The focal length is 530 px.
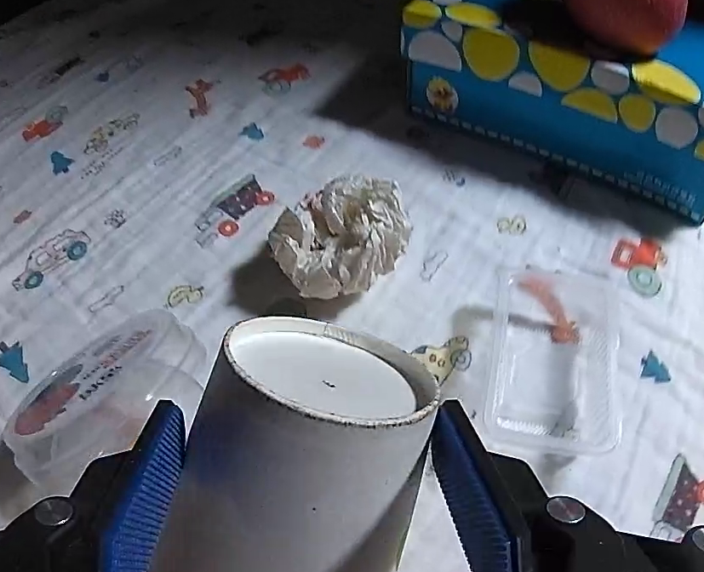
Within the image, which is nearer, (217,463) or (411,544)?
(217,463)

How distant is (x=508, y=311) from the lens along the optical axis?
0.259 metres

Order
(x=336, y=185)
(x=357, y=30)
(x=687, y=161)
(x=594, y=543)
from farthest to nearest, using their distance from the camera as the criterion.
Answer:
1. (x=357, y=30)
2. (x=687, y=161)
3. (x=336, y=185)
4. (x=594, y=543)

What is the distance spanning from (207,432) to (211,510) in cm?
1.7

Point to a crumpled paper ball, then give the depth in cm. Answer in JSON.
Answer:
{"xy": [345, 237], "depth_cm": 23.8}

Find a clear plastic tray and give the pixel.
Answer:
[558, 373]

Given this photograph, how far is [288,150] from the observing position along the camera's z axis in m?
0.333

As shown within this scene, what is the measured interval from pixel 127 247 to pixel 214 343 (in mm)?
88

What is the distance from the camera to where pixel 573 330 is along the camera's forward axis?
0.820 feet

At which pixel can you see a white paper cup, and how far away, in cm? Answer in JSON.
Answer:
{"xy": [298, 492], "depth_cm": 9.9}

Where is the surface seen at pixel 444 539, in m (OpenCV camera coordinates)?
(0.039, 0.102, 0.193)

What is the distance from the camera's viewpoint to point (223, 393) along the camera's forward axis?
0.107 metres

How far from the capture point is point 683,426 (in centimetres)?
21.3

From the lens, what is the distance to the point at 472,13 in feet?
0.929

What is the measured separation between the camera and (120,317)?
25.6 cm

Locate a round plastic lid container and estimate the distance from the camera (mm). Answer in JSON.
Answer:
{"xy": [94, 398], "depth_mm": 160}

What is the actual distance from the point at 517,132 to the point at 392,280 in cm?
13.9

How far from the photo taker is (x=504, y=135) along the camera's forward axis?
1.075 ft

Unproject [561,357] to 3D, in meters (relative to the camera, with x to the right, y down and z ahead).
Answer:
(0.103, 0.035, 0.242)

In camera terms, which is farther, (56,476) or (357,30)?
(357,30)

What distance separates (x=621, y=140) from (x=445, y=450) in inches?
9.86

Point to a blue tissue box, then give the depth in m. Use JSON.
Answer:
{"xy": [579, 100], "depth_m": 0.269}
